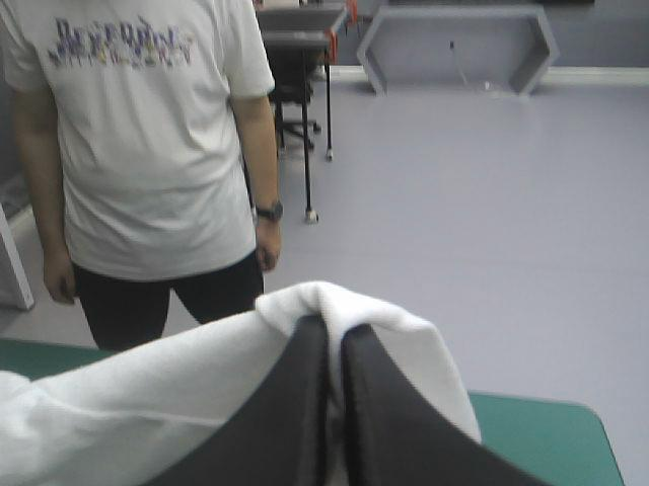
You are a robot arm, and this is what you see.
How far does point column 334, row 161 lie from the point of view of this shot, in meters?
3.583 m

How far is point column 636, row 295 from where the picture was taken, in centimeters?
226.0 cm

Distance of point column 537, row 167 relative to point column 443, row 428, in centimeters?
367.7 cm

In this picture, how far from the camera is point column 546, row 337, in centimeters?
203.6 cm

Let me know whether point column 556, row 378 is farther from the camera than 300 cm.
no

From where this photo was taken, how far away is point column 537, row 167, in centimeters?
343.2 cm

